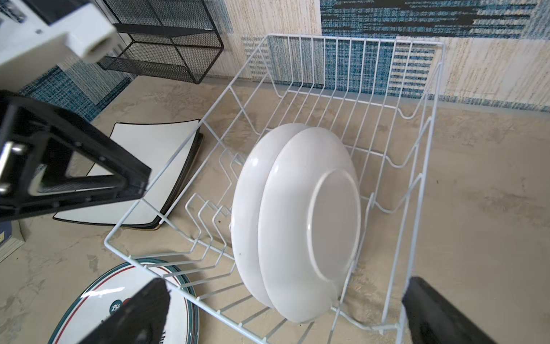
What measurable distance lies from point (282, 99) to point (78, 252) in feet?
1.55

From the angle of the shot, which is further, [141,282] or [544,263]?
[141,282]

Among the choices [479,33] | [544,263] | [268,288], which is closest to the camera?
[268,288]

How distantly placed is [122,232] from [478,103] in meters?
0.70

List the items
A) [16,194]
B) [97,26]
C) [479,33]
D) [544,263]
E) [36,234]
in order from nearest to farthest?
[16,194] < [97,26] < [544,263] < [479,33] < [36,234]

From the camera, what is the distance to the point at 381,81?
49.8 centimetres

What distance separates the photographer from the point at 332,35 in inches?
18.55

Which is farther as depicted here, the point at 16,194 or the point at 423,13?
the point at 423,13

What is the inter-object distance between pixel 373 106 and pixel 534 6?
256mm

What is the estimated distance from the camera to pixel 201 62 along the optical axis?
1.928 feet

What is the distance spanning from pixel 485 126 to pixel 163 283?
518mm

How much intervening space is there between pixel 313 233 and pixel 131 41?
752 millimetres

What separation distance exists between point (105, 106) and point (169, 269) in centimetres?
63.9

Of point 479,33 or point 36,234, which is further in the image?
point 36,234

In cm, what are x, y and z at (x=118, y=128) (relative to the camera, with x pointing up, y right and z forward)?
(9.3, -34.4, 55.4)

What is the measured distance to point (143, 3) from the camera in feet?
1.95

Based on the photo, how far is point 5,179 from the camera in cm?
14.0

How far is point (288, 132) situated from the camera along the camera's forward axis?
0.26 meters

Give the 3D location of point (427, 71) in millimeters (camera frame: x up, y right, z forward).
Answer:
(182, 294, 444)

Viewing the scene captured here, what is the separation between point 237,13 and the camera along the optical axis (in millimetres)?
522

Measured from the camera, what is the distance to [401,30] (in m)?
0.41

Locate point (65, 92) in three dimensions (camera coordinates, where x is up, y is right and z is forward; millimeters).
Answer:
(205, -564, 680)

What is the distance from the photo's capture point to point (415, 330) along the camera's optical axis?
88 mm
